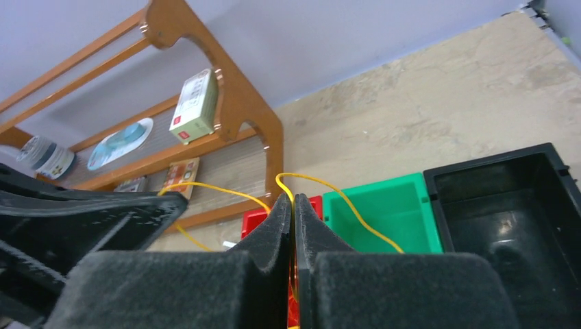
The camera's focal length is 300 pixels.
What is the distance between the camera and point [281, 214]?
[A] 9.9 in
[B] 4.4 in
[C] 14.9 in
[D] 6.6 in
B

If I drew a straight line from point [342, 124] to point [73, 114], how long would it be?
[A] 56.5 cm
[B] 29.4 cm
A

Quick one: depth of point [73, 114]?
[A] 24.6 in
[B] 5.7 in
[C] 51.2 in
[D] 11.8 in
A

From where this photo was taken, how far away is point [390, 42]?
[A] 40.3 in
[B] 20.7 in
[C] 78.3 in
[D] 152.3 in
B

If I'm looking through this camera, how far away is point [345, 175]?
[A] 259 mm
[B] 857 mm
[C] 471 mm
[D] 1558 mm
C

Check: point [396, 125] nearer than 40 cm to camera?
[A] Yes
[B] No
B

